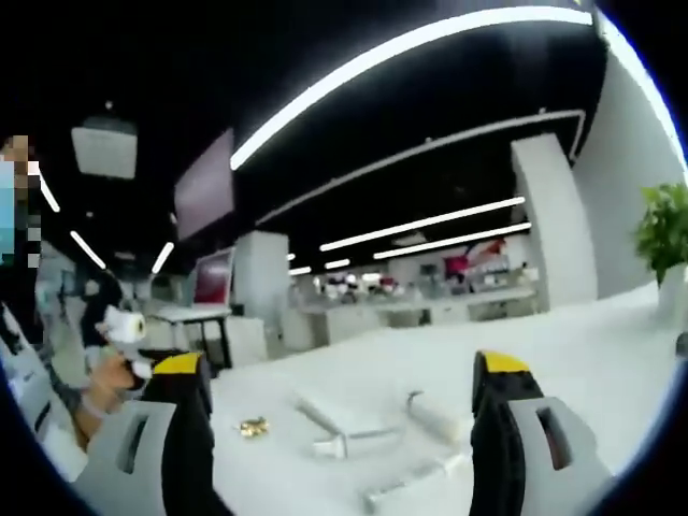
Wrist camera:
* **nearer to lens (the surface at (507, 162) / the surface at (182, 370)):** surface at (182, 370)
* **closer: the surface at (441, 74) or the surface at (317, 294):** surface at (441, 74)
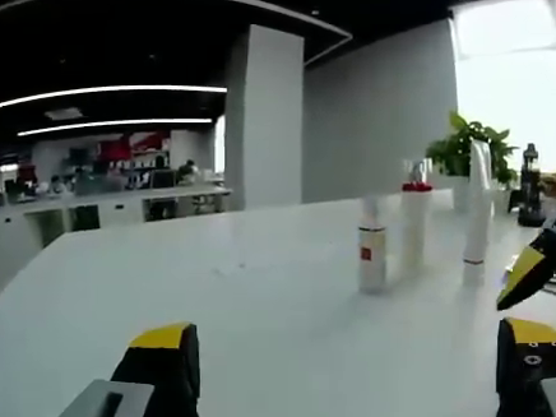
* **nearer to lens (the surface at (452, 158) / the surface at (128, 260)):** surface at (128, 260)
* **closer: the surface at (278, 137) or the surface at (481, 231):** surface at (481, 231)
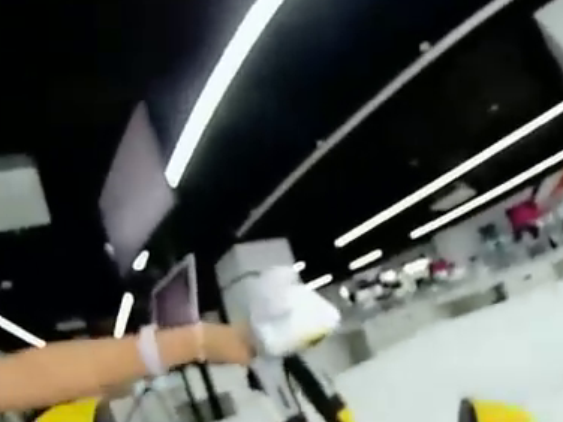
* **nearer to lens (the surface at (352, 341) / the surface at (147, 147)):** surface at (147, 147)
* **closer: the surface at (434, 68) or the surface at (207, 36):** surface at (207, 36)
